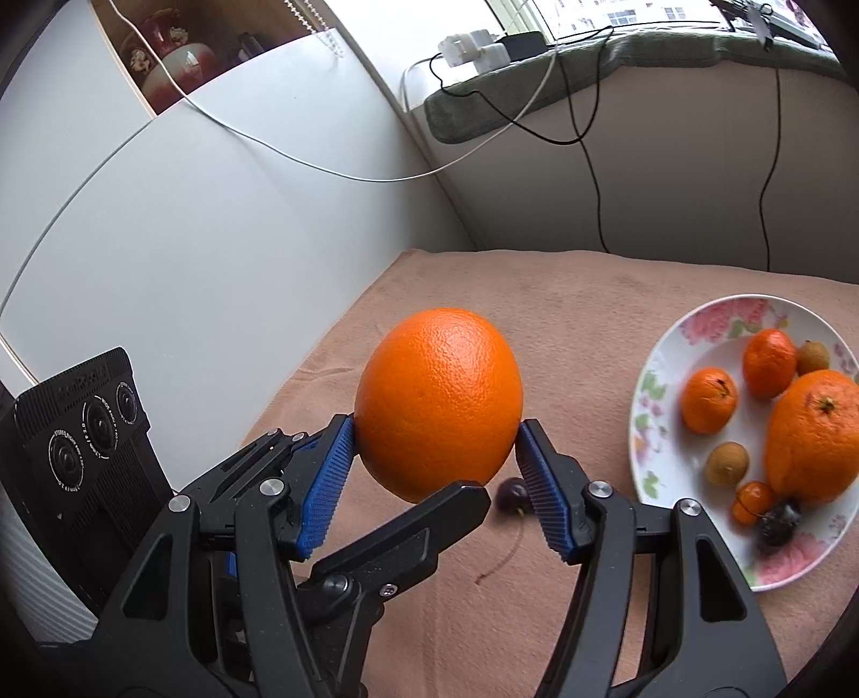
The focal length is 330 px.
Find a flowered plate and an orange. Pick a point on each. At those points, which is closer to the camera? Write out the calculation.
Flowered plate: at (666, 456), depth ≈ 13.6 cm
Orange: at (439, 389), depth ≈ 9.9 cm
Depths: 9.9 < 13.6
Closer to the camera: orange
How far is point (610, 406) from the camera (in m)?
0.192
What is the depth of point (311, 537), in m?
0.067
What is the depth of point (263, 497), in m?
0.068
